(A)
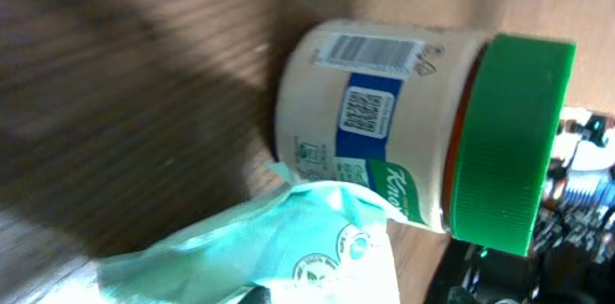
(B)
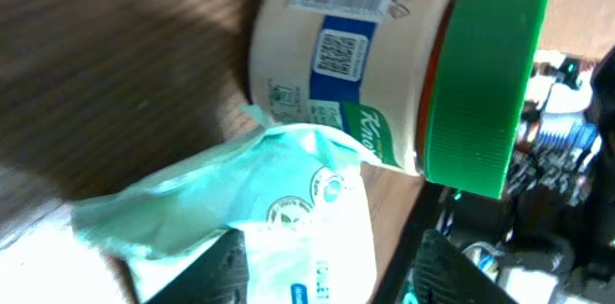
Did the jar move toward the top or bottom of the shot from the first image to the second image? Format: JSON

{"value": "top"}

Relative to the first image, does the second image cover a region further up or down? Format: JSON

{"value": "down"}

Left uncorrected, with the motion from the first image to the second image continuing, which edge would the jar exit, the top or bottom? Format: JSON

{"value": "top"}

